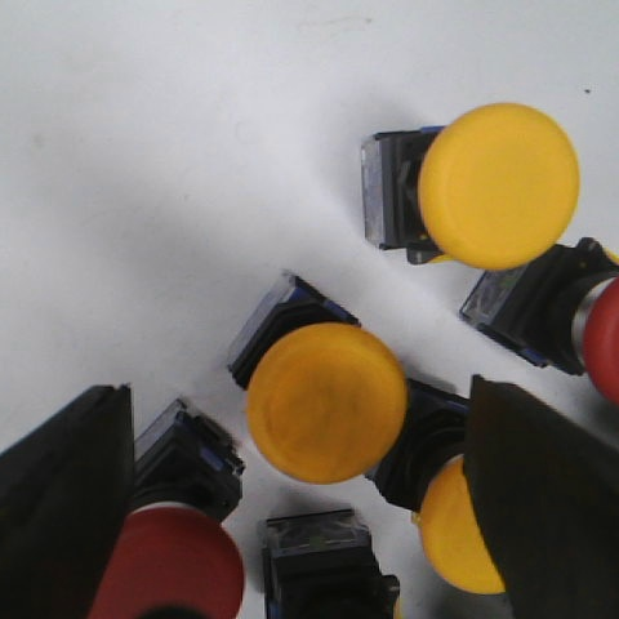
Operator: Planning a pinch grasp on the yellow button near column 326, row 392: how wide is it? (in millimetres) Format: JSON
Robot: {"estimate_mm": 38}
